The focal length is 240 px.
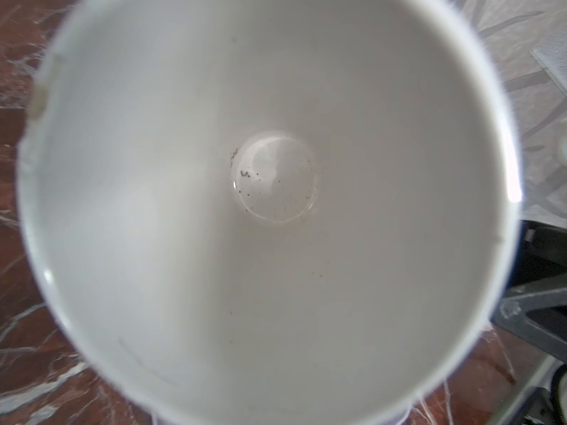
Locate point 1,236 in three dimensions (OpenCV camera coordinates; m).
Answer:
(-0.235, 0.019, 0.176)

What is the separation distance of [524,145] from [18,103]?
2.868 ft

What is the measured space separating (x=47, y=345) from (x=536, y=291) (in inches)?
12.65

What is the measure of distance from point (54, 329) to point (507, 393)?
58.5cm

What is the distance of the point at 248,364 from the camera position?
75mm

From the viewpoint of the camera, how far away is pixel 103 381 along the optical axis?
0.176 meters

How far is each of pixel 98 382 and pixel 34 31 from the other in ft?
1.187

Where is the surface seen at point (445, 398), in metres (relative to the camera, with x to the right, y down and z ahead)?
(0.209, 0.226, 0.334)

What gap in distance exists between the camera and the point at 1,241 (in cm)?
17.5

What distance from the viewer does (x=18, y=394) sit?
0.502 feet

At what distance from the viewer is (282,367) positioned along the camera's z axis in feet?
0.225

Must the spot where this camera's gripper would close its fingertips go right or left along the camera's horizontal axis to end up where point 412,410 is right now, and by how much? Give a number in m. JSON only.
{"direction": "right", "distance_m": 0.160}

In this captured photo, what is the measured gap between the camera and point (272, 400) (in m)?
0.063

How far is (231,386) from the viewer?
0.062 meters

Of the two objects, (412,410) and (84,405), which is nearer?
(84,405)

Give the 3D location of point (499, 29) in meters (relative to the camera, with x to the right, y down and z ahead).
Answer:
(0.474, -0.380, 0.579)

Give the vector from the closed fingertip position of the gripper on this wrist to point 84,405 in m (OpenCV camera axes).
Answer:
(-0.141, 0.087, 0.074)

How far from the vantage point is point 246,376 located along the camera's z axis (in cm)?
7.0

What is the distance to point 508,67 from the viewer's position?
0.578 meters

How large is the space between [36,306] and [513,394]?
61.7 cm

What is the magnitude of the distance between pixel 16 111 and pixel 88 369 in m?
0.242
